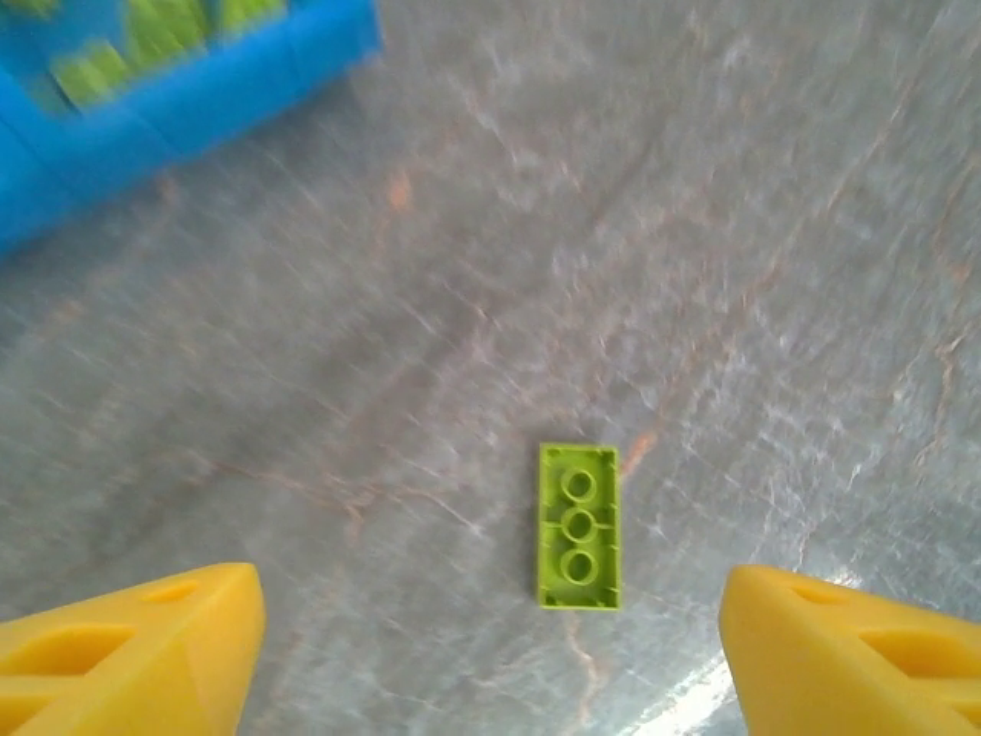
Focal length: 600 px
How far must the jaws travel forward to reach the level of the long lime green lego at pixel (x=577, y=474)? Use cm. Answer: 13.7 centimeters
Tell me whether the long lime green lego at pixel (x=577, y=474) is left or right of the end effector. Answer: Right
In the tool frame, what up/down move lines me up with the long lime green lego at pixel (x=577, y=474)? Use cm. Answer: Down: 7.6 centimeters
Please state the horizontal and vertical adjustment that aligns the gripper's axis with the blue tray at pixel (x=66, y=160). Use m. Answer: Left: 0.170 meters and up: 0.043 meters
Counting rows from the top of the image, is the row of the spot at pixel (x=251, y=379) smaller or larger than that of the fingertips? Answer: Smaller
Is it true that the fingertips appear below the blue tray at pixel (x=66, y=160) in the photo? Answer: Yes
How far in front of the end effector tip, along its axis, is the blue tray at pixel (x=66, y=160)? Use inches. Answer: 7.1 inches
